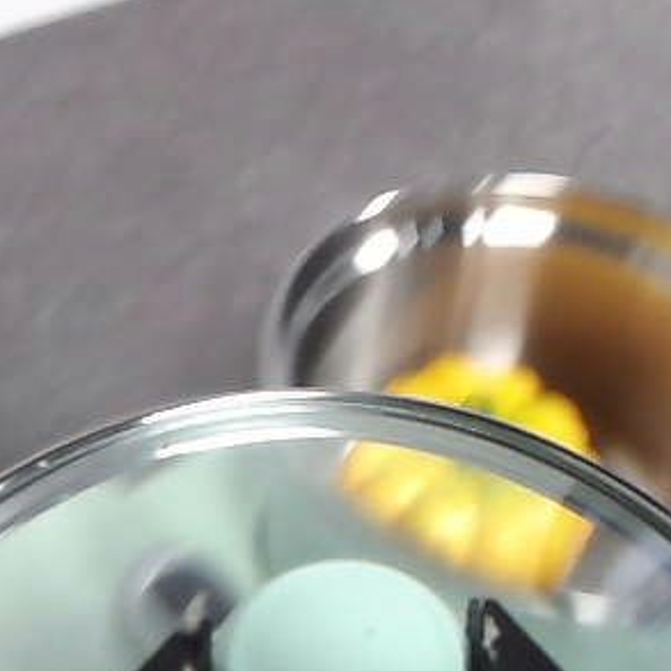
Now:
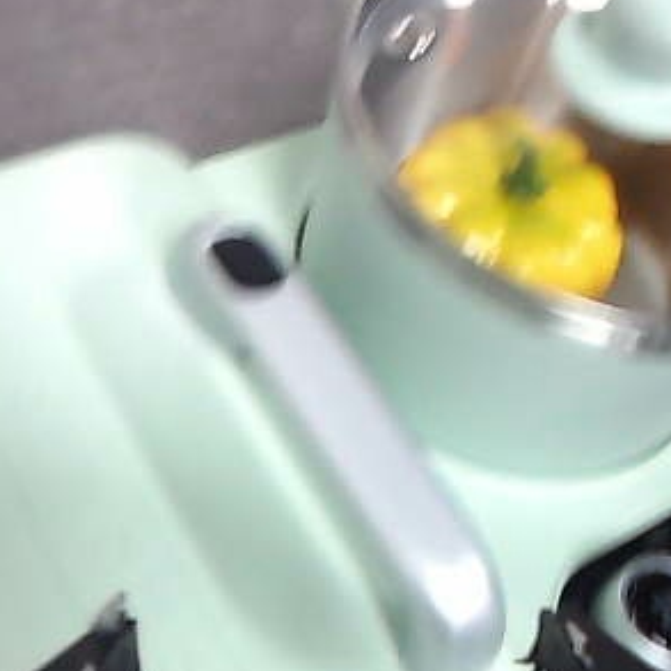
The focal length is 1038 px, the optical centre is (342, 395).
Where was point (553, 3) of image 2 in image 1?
[472, 243]
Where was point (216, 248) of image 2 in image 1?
[161, 596]
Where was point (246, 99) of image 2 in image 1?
[192, 384]
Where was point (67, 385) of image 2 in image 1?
out of view
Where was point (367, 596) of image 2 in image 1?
out of view
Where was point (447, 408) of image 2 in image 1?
out of view
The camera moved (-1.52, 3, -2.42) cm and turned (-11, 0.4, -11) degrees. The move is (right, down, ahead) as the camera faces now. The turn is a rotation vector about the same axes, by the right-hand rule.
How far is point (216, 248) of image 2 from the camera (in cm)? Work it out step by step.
In image 1: (161, 596)
Lens distortion: small
Without the rotation = (161, 596) rotated by (11, -0.4, 11) degrees = (141, 357)
Shift in y = 357 - 248 = 109 px
Pixels from centre = 357 - 395 = -38 px
Depth = (focal length · move down - pixels from centre · move ahead) / shift = (1038 · 3 - (-38) · (-2.42)) / 109 = (3114 - 91.96) / 109 = 3022.04 / 109 = 27.7 cm
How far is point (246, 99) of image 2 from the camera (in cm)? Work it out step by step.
In image 1: (192, 384)
Lens distortion: small
Without the rotation = (192, 384) rotated by (11, -0.4, 11) degrees = (205, 153)
Shift in y = 153 - 99 = 54 px
Pixels from centre = 153 - 395 = -242 px
Depth = (focal length · move down - pixels from centre · move ahead) / shift = (1038 · 3 - (-242) · (-2.42)) / 54 = (3114 - 585.64) / 54 = 2528.36 / 54 = 46.8 cm
